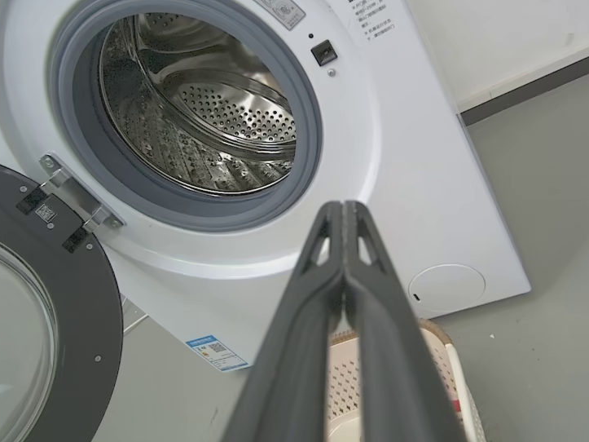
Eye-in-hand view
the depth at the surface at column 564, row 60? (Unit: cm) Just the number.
88.0
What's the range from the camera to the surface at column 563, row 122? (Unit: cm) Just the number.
83.4
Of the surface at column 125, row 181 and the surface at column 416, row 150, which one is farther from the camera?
surface at column 125, row 181
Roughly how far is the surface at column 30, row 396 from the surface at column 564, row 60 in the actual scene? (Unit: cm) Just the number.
119.4
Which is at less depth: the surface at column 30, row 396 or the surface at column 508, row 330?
surface at column 30, row 396
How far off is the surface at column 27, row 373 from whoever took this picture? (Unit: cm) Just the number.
51.4
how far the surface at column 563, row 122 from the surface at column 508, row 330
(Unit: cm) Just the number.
53.4
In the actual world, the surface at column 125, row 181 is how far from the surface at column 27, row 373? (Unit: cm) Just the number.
26.5
